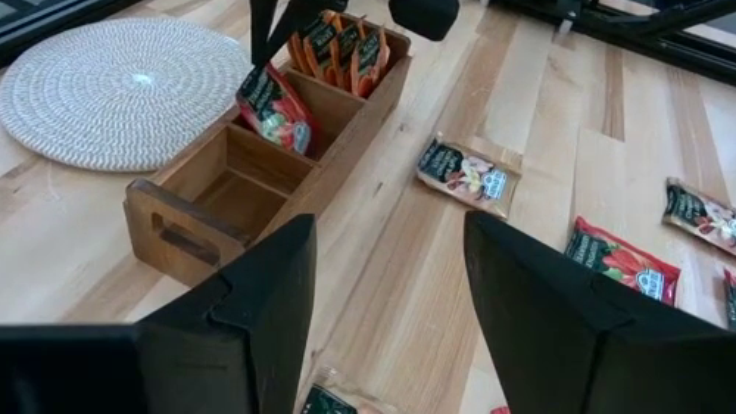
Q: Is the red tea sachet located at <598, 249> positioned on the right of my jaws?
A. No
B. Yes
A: B
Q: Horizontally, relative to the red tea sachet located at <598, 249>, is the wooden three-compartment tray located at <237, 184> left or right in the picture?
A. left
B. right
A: A
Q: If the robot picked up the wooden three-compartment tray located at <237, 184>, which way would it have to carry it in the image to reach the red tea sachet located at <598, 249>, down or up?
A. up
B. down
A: B
